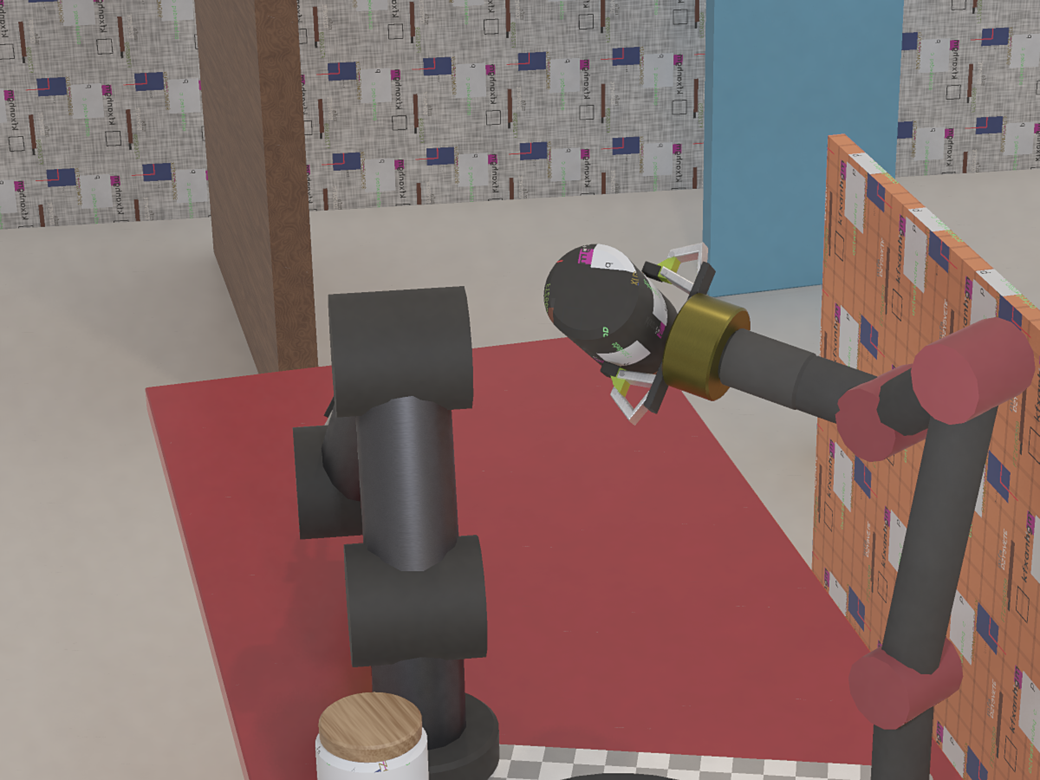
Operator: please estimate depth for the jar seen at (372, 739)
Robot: Around 1.85m
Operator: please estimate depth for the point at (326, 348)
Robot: Around 4.29m
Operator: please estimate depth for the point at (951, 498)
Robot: Around 1.75m
